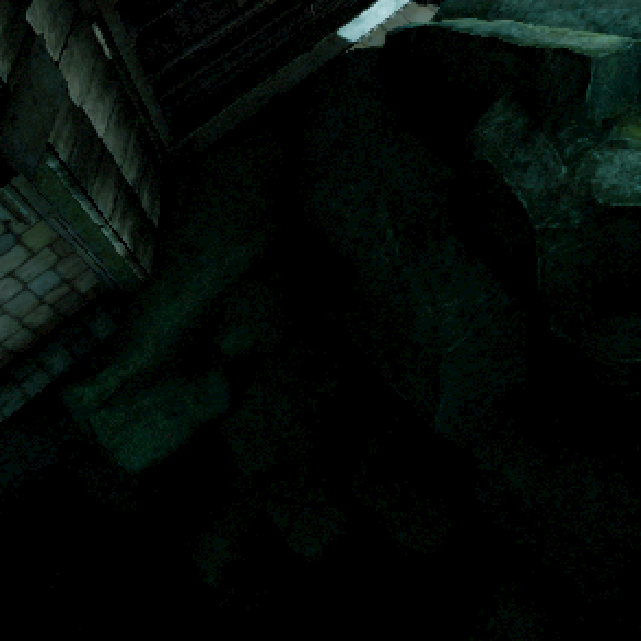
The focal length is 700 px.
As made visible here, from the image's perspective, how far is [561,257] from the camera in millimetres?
6023

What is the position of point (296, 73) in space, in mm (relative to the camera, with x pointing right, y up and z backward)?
(-346, 3526, -9508)

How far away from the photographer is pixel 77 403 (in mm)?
9454

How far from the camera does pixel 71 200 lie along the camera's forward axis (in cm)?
697

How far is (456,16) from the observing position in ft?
27.7

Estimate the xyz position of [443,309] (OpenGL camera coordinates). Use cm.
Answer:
(120, 15, -682)

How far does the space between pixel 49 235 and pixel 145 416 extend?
3131mm

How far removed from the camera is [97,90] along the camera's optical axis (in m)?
6.79

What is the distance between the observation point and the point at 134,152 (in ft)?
26.3

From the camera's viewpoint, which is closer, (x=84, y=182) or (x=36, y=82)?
(x=36, y=82)

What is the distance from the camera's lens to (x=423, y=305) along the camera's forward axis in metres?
6.96

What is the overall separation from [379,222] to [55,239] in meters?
3.47

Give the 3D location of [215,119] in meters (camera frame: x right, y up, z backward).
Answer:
(-1.38, 2.68, -9.01)

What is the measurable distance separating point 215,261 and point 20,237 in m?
2.59

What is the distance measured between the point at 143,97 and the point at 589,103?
4.78m

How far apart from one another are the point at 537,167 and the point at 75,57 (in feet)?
14.3

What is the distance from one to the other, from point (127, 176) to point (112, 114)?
88cm

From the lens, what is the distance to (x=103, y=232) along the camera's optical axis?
788cm

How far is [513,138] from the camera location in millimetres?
6519
